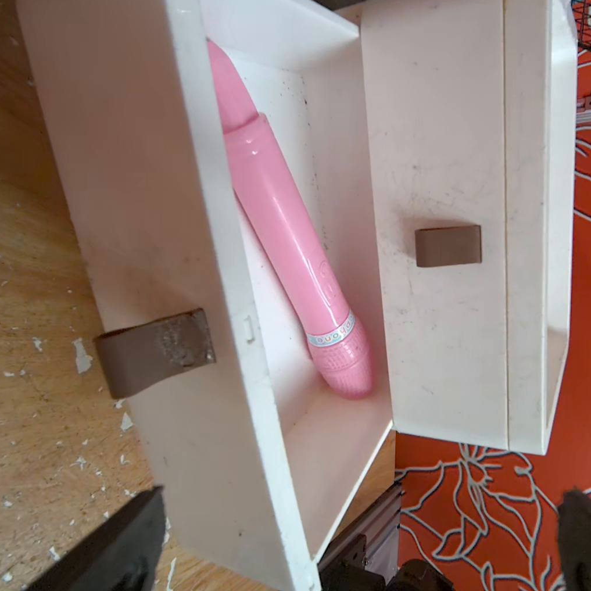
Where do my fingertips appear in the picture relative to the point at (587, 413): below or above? Below.
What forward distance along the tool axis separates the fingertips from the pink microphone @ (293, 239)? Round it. Approximately 0.16 metres.
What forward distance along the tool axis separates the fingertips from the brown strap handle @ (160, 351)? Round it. Approximately 0.05 metres.
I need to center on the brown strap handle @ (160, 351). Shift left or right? Left.
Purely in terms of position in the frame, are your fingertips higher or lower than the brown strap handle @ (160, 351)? Lower.
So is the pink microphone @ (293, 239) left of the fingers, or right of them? Left.
